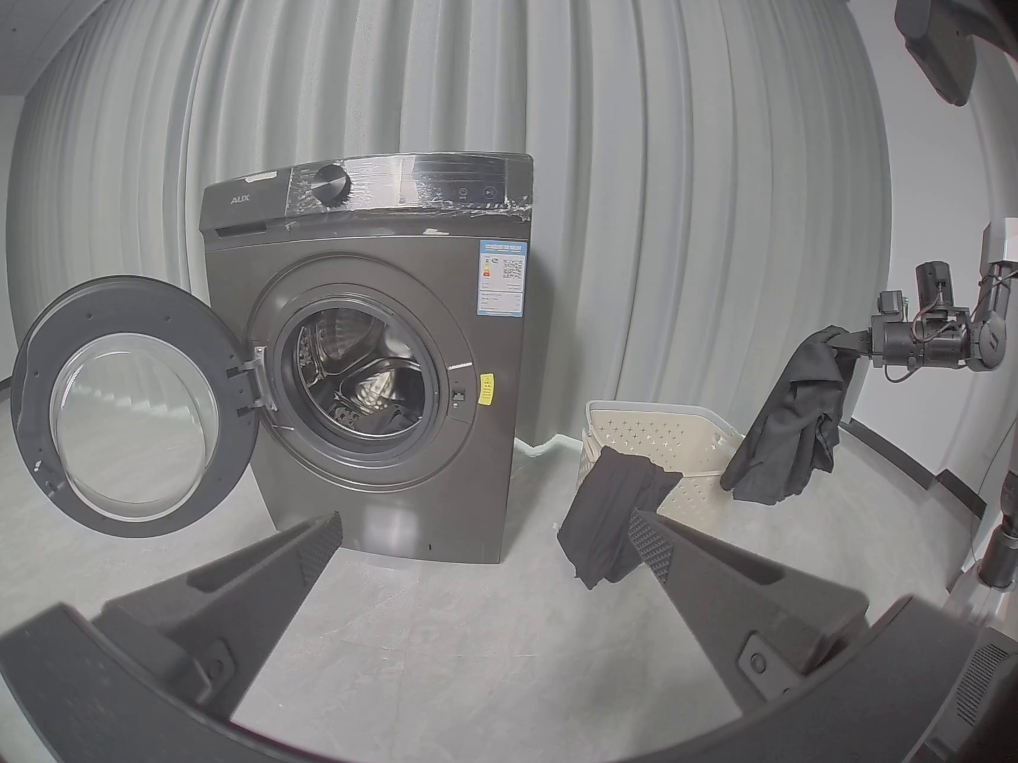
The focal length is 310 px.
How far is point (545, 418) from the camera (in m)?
1.109
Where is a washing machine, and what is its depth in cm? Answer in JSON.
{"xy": [355, 348], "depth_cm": 82.0}
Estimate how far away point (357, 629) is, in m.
0.480
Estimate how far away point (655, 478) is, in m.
0.504
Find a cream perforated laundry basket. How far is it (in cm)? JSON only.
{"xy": [695, 443], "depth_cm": 73.6}
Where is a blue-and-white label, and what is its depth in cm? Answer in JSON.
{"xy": [501, 259], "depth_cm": 43.2}
